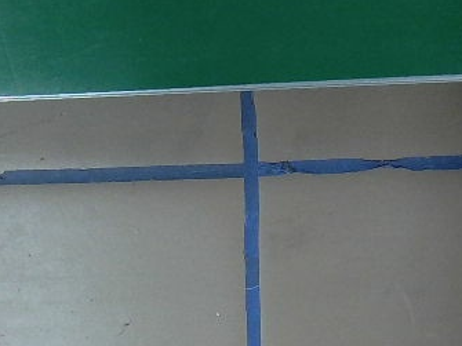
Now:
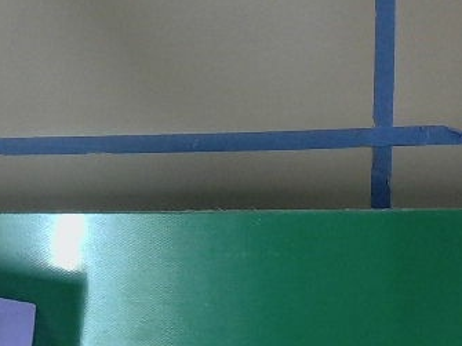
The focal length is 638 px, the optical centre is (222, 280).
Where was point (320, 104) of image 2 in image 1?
out of view
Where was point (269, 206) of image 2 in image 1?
out of view
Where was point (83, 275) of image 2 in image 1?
out of view
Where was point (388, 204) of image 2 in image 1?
out of view
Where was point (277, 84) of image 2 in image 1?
out of view
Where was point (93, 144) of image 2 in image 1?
out of view
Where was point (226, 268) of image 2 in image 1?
out of view
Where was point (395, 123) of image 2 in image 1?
out of view
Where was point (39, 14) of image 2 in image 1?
out of view
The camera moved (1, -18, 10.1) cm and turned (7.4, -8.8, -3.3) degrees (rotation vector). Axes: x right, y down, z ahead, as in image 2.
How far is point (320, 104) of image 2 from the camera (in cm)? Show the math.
In image 1: out of view, so can't triangulate
Depth ≈ 33.7 cm
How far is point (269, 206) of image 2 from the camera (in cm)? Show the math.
In image 1: out of view, so can't triangulate
Depth ≈ 34.5 cm
